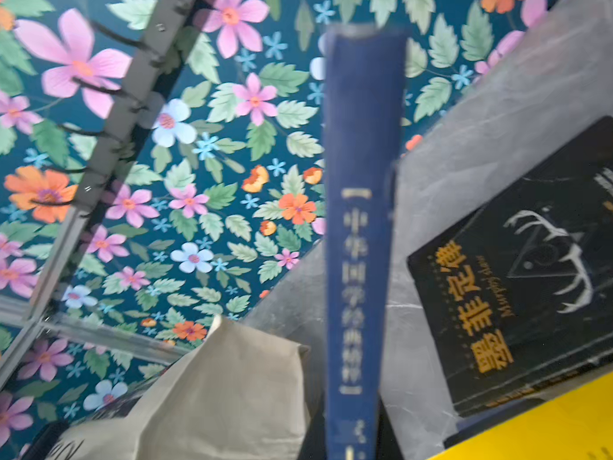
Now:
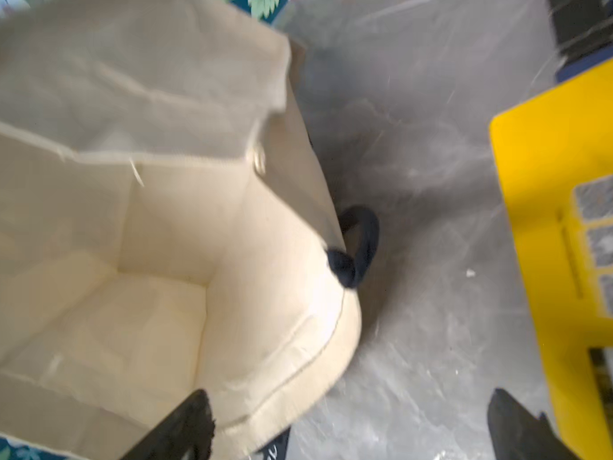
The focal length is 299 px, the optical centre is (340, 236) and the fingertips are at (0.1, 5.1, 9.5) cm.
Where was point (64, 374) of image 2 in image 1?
out of view
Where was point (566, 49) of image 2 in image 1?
[455, 405]
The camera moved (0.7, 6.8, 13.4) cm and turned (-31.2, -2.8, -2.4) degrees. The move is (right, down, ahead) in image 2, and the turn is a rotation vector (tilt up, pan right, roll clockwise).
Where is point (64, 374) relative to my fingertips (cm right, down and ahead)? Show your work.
In image 1: out of view, so can't triangulate
Depth ~ 22.3 cm
Right of the camera ~ -20.7 cm
Down from the camera ~ 9.6 cm
From the fingertips = (right, down, depth) - fingertips = (-20.7, 9.6, 22.3) - (0.1, 5.1, 9.5) = (-20.8, 4.5, 12.8) cm
Between the fingers? no
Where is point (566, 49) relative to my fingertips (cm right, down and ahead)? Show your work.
In image 1: (455, 405)
Lens distortion: small, but non-square pixels can throw off triangulation
Depth ~ 13.8 cm
Right of the camera ~ 10.4 cm
Down from the camera ~ -8.1 cm
From the fingertips = (right, down, depth) - fingertips = (10.4, -8.1, 13.8) - (0.1, 5.1, 9.5) = (10.3, -13.2, 4.3) cm
Between the fingers? no
